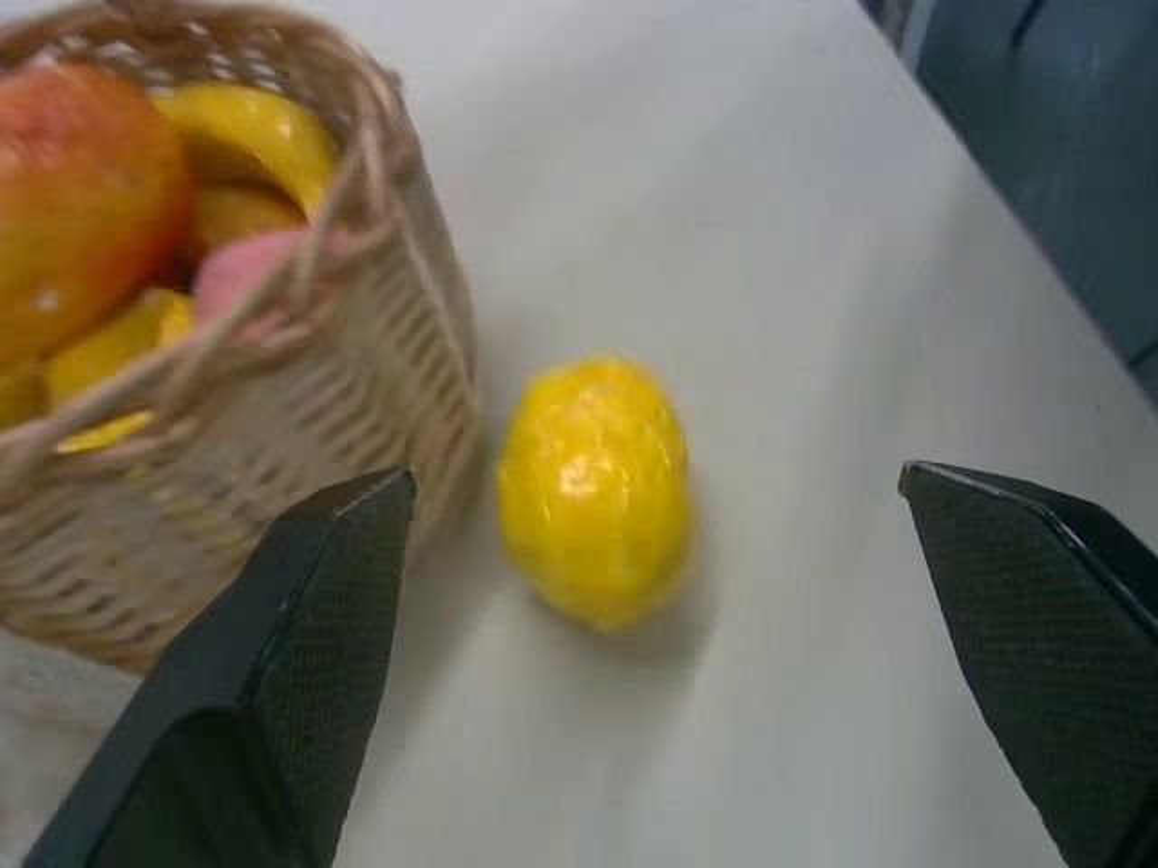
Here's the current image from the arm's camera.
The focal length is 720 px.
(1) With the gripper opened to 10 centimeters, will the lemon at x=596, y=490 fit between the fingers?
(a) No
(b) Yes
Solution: b
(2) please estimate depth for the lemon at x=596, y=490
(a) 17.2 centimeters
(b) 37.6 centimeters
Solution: a
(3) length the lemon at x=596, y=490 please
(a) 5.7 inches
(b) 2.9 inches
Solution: b
